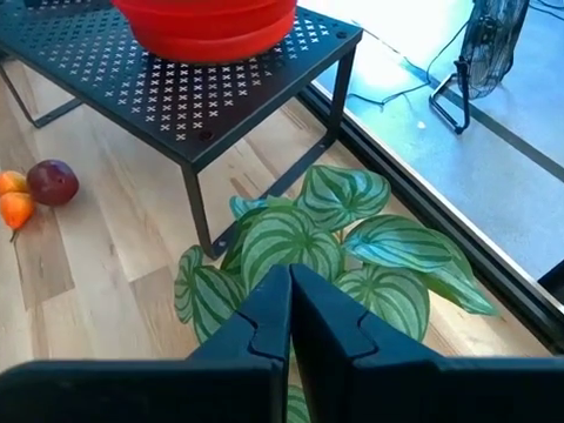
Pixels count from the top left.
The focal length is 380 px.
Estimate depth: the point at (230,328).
About 6.8 centimeters.
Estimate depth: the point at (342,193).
About 22.8 centimeters.
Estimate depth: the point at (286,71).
About 30.8 centimeters.
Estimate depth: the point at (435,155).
About 166.8 centimeters.
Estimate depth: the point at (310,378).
About 8.1 centimeters.
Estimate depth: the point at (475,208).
About 149.8 centimeters.
